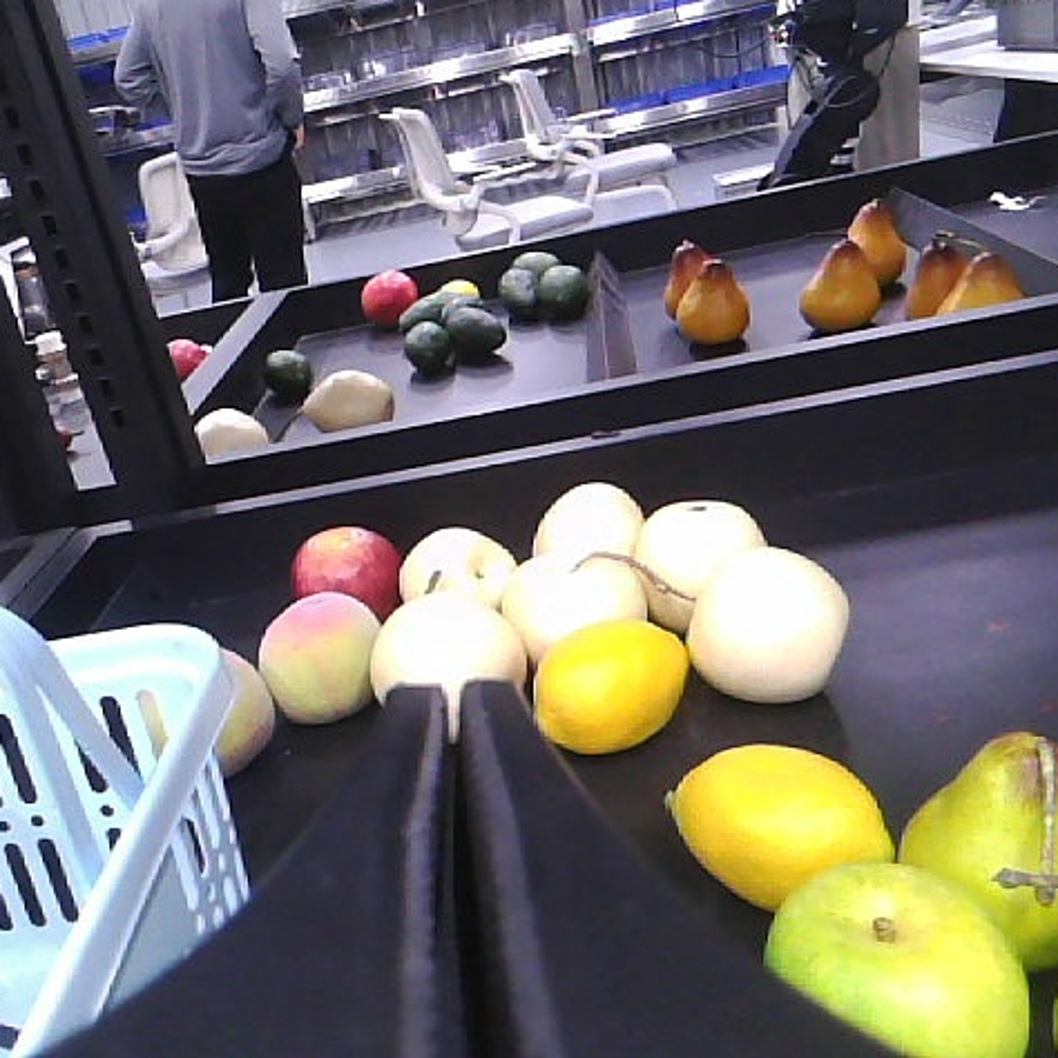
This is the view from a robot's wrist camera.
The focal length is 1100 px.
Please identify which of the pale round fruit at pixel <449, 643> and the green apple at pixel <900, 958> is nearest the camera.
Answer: The green apple
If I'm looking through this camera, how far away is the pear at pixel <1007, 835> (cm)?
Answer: 38.2 cm
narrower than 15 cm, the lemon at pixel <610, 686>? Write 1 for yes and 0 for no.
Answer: 1
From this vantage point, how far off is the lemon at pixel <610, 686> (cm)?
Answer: 55.4 cm
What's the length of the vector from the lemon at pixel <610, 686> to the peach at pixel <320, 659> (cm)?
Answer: 17.6 cm
